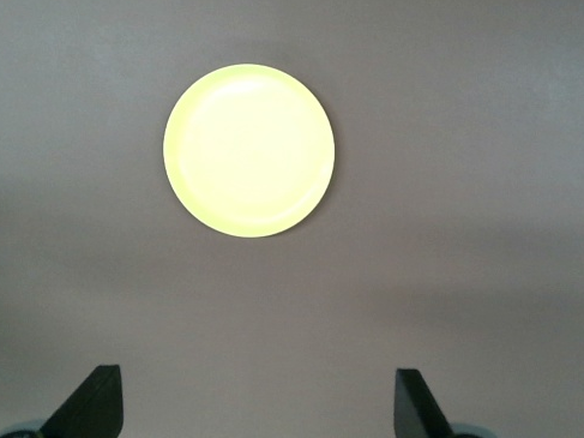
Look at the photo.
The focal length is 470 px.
How far back from the lens is pixel column 576, row 281, in centimeters? Leave out the unit.
51.5
Work out how far pixel column 452, row 106 is from the camera's viewpoint. Answer in centimeters. Leave out the unit.
49.1
Estimate, in the real 3D scene, the distance from pixel column 452, row 106 to pixel column 576, row 281. Answer in centimeters. Leave out the unit.
24.2
If you measured straight from pixel column 133, row 22 to pixel column 338, row 220 with a ruler, what would you get, in centimeters? Leave out the unit.
31.3
Give the depth of pixel column 223, row 334 relative to the camera. Answer in centimeters. Leave out the unit.
56.0
